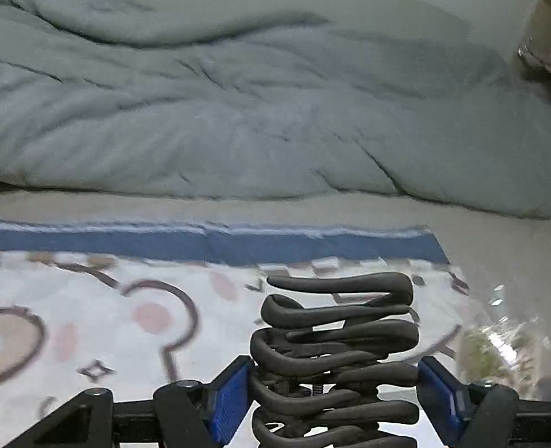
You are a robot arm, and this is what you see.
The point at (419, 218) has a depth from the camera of 79 cm.
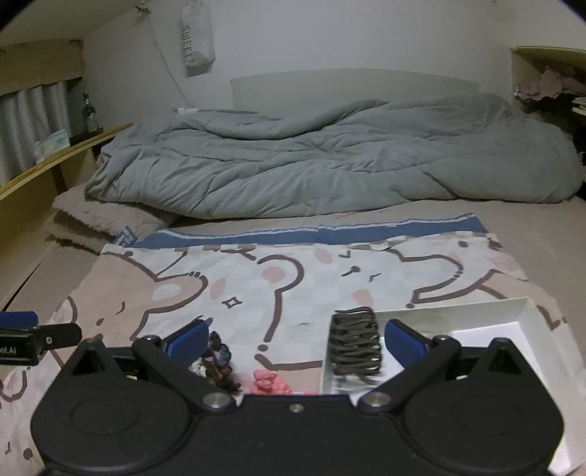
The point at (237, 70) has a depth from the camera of 98 cm.
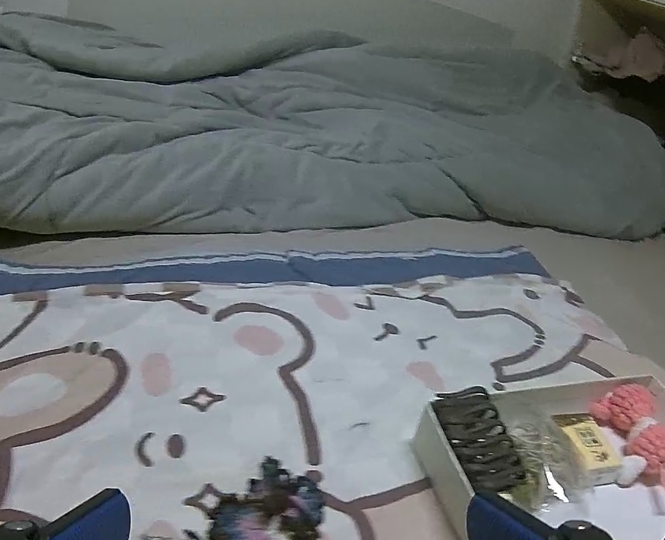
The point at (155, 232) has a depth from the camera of 67 cm.
